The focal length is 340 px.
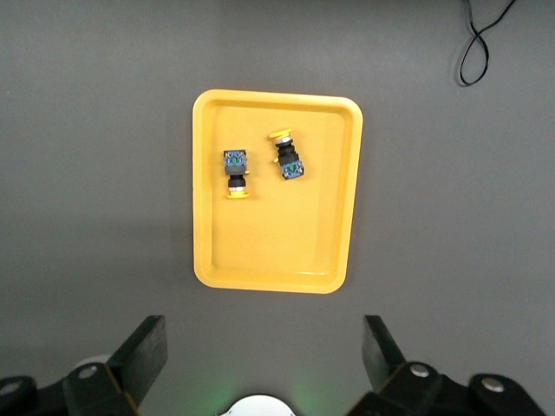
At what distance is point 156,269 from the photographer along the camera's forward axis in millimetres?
620

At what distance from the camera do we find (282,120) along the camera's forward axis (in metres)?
0.550

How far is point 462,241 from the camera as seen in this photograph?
599mm

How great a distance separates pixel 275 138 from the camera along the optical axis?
553 mm

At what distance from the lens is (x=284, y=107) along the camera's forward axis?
21.12 inches

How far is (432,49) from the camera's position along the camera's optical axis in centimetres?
52.3

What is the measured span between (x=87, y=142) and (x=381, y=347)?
0.596 m

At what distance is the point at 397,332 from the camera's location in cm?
64.6

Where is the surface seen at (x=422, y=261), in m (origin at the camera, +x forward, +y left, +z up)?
(0.609, -0.260, -0.095)

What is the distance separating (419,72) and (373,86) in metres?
0.075

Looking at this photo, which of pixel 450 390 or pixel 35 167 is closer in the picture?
pixel 450 390

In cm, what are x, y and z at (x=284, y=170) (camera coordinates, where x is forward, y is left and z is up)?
(54.3, -0.6, 6.3)

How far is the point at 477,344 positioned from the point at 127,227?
0.702 metres

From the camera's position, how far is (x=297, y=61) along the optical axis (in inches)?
20.85

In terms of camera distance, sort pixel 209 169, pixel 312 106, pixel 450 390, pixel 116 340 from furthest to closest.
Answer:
pixel 116 340, pixel 209 169, pixel 312 106, pixel 450 390

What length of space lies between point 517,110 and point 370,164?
0.250 meters

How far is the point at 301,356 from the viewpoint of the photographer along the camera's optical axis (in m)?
0.662

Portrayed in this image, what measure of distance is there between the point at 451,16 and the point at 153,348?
1.978 ft

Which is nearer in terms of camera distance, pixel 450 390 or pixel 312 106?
pixel 450 390

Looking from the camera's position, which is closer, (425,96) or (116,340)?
(425,96)

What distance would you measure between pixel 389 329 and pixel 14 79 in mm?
788

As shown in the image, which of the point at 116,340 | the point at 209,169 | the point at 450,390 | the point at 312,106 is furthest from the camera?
the point at 116,340

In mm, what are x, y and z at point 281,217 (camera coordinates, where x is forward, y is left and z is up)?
(592, -2, -14)
